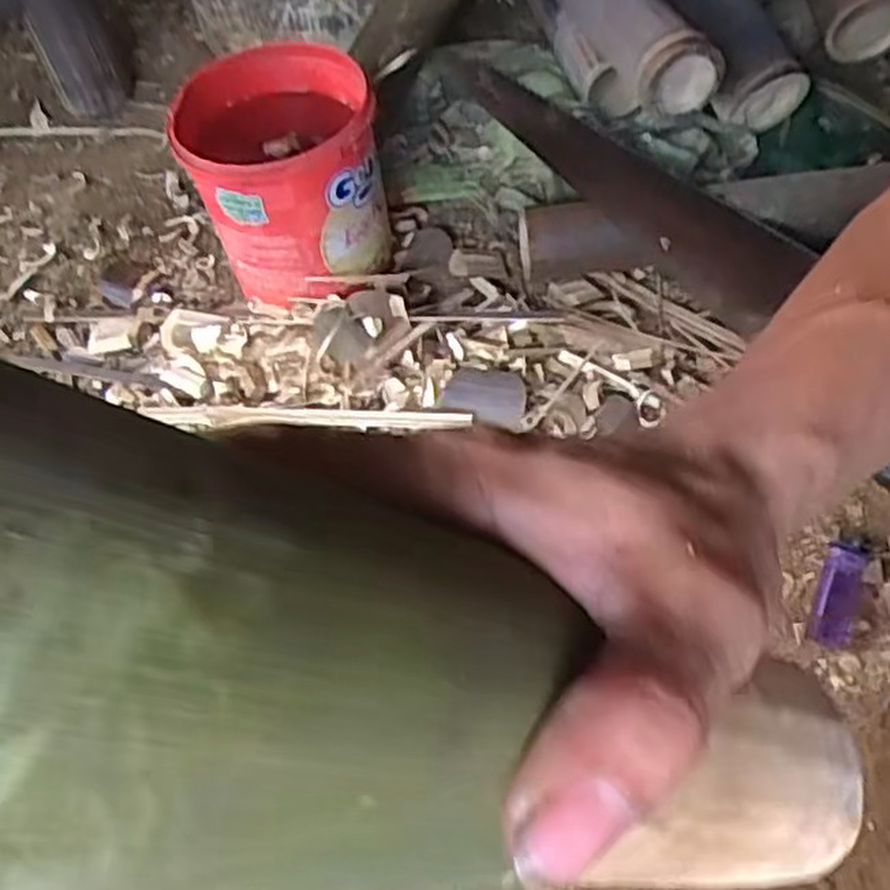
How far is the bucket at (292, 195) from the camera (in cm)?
65.5
